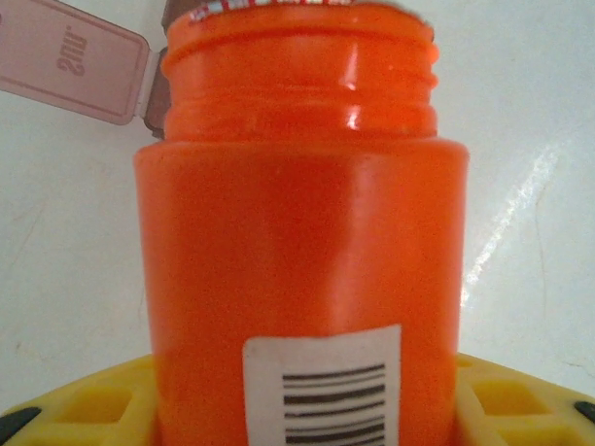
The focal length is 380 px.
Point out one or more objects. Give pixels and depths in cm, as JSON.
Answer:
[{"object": "orange bottle", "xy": [299, 234], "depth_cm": 5.1}]

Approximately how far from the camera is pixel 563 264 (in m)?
0.14

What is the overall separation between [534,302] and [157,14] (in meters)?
0.17

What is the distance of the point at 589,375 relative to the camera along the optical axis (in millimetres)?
145

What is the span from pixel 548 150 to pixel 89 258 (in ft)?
0.57

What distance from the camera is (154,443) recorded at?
0.200 feet

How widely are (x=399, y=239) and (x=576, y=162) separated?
128mm

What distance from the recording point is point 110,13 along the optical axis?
0.14 metres

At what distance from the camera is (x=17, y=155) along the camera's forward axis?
137 mm

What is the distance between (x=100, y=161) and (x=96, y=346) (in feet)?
0.22

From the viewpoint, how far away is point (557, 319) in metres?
0.14

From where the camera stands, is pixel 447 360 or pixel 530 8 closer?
pixel 447 360

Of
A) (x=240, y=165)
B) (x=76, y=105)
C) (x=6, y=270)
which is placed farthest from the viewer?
(x=6, y=270)

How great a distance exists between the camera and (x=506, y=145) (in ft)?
0.46

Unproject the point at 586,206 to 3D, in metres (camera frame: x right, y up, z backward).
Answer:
(0.109, 0.006, -0.142)

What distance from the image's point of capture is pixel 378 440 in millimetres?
57

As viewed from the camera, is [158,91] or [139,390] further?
[158,91]

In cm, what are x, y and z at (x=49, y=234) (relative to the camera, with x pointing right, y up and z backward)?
(-9.0, -0.4, -13.8)
